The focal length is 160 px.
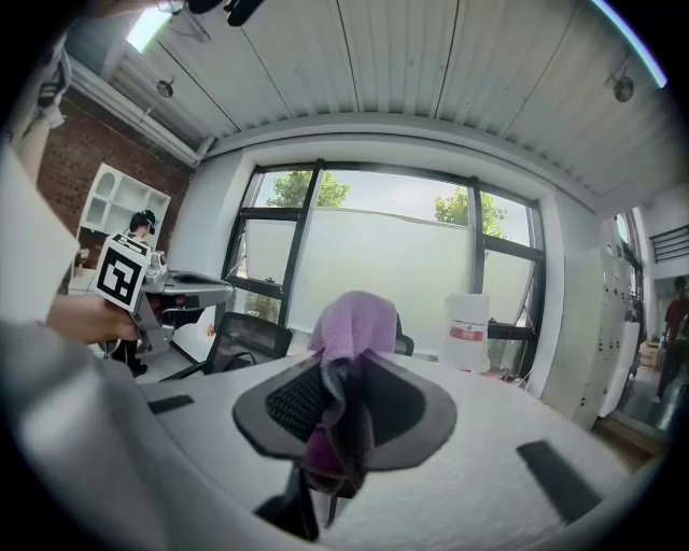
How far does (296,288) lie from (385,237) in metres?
1.04

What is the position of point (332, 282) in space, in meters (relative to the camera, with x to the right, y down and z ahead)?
(-0.143, 0.127, 1.568)

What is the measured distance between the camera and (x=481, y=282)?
1.22 m

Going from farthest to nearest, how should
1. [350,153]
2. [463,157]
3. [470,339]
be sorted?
[350,153] → [463,157] → [470,339]

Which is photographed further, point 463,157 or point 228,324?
point 463,157

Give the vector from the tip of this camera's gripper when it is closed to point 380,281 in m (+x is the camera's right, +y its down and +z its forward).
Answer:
(0.323, 0.059, 1.383)

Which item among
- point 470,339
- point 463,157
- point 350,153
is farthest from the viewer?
point 350,153

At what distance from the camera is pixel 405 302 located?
4.670 ft

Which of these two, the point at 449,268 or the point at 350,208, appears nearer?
the point at 449,268

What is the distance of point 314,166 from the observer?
1.69 metres

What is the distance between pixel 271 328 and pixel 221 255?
143.8cm

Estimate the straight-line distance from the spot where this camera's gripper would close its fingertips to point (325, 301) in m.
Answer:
1.49

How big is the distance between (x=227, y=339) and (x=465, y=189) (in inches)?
99.36

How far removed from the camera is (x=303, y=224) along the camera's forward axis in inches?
62.79

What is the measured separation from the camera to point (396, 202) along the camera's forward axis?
1.58 meters

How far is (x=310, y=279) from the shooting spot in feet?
5.29

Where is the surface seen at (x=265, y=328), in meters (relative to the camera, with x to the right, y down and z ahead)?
(-0.477, 0.348, 0.860)

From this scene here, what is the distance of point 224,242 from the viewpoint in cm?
168.0

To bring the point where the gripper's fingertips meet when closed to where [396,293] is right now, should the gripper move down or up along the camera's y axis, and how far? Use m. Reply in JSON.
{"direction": "down", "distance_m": 0.167}

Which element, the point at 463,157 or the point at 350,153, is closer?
the point at 463,157

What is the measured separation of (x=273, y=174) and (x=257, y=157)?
319 mm

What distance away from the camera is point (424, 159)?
1.39m

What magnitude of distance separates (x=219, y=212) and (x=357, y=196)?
160.0cm

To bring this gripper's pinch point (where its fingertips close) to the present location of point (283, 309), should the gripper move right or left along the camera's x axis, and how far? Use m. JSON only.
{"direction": "left", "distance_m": 0.611}

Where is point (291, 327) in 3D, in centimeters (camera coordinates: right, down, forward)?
(-57.4, 60.2, 157.0)

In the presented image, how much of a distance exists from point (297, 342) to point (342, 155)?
2.08 metres

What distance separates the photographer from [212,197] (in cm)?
159.3
